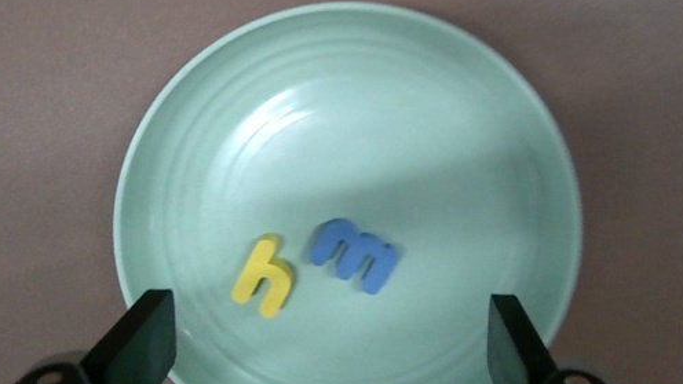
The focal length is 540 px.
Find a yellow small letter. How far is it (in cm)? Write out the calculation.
Pixel: (262, 267)
Edge pixels: (247, 263), (291, 286)
Size in pixels = √((291 - 247)² + (286 - 263)²) = 50 px
Actual size ≈ 2.3 cm
Distance from the camera = focal length · actual size / size in pixels = 540 · 2.3 / 50 = 24.8 cm
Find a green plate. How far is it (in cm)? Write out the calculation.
Pixel: (366, 113)
Edge pixels: (114, 222), (580, 222)
Size in pixels = 580 - 114 = 466 px
Actual size ≈ 19.8 cm
Distance from the camera = focal length · actual size / size in pixels = 540 · 19.8 / 466 = 22.9 cm
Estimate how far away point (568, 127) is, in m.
0.252
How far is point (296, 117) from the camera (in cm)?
24.4
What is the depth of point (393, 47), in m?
0.234
